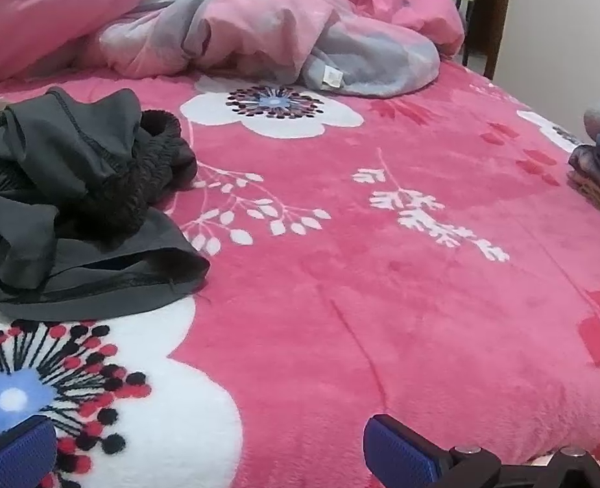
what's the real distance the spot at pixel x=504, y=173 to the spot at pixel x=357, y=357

They're about 40.9 centimetres apart.

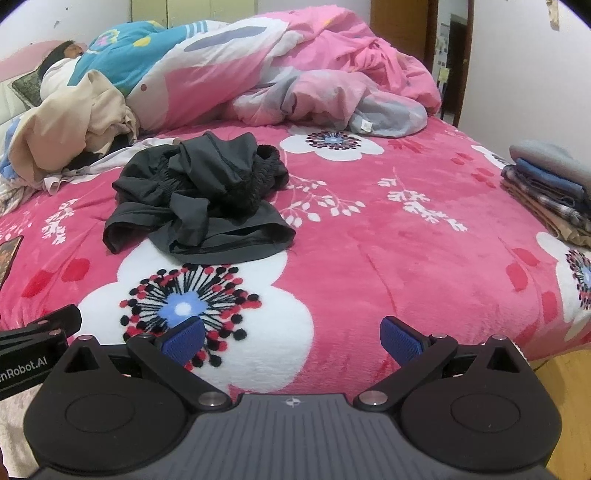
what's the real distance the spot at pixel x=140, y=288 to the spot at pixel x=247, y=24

They're about 78.4 centimetres apart.

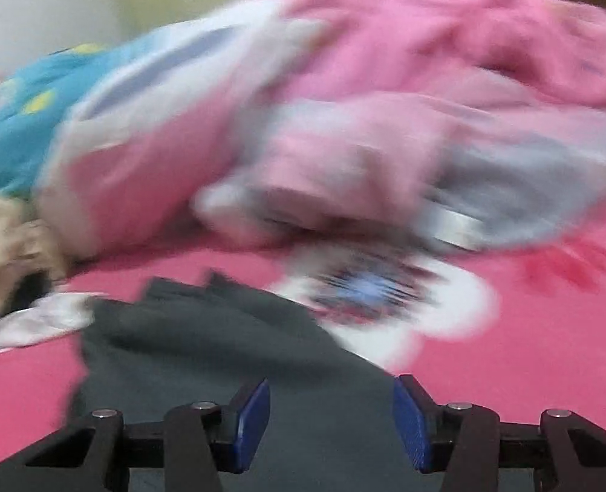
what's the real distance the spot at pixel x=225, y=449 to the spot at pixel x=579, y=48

They're about 84.8 centimetres apart.

